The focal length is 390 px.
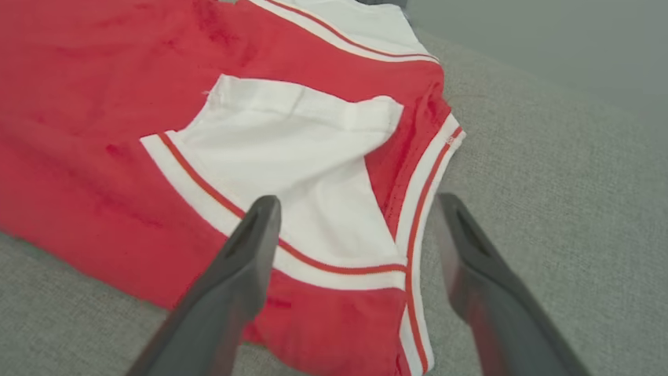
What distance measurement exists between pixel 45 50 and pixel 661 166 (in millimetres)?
427

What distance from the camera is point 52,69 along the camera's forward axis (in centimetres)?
23.8

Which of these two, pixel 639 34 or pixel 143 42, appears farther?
pixel 639 34

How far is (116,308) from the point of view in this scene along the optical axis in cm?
17.7

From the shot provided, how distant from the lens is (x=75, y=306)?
176 mm

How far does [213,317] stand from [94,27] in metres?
0.274

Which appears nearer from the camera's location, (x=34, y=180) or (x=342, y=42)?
(x=34, y=180)

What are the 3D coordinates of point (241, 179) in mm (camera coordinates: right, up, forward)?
(-44, 4, 186)

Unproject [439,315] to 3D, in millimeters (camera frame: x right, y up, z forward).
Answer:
(51, -62, 189)

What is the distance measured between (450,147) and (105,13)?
0.842 ft

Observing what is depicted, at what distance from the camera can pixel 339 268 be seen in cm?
18.0

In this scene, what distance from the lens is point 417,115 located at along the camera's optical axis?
0.794 ft

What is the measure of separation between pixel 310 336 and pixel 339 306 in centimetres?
1.7

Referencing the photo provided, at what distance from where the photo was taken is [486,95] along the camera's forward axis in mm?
280

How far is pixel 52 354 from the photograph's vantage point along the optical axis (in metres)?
0.166

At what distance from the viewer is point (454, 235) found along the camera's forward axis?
9.3cm
